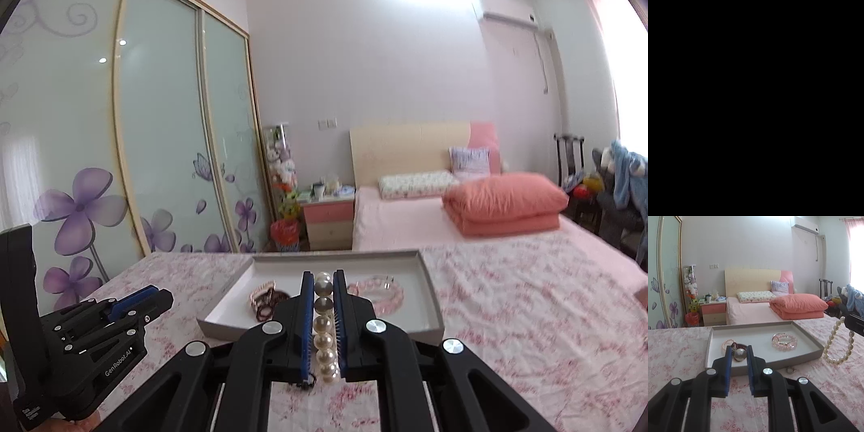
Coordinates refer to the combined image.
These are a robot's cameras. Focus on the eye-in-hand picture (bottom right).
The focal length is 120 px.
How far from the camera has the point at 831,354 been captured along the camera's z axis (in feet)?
1.045

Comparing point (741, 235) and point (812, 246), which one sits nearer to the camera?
point (741, 235)

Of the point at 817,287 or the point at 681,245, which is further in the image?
the point at 817,287

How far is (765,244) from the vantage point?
79.64 inches

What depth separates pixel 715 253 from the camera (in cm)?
184.2

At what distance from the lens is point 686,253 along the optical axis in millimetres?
1654

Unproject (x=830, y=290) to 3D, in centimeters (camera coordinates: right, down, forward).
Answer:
(185.3, -77.8, 234.1)

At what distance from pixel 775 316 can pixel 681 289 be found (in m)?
1.797

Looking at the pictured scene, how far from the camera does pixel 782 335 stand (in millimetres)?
405

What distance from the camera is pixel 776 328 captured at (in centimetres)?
45.7

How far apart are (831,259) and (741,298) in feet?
8.442

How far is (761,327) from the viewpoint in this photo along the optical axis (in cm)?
44.4

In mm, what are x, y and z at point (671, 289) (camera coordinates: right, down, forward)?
(-1297, -544, 1418)

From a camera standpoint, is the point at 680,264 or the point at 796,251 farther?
the point at 796,251

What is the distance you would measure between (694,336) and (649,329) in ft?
3.279

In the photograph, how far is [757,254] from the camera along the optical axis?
2.069m

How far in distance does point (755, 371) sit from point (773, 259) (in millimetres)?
2567
